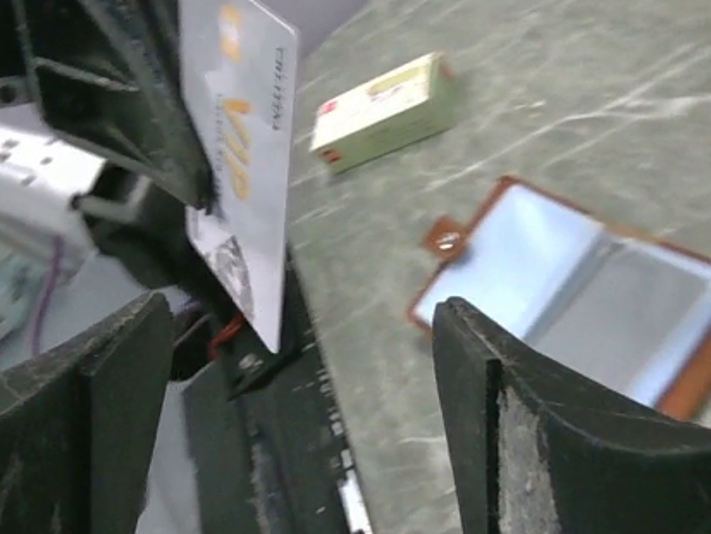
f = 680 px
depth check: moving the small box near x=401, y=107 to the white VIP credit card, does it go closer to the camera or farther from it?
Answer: closer
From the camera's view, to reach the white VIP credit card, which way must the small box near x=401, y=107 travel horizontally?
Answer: left
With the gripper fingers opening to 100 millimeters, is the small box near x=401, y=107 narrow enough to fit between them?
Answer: Yes.
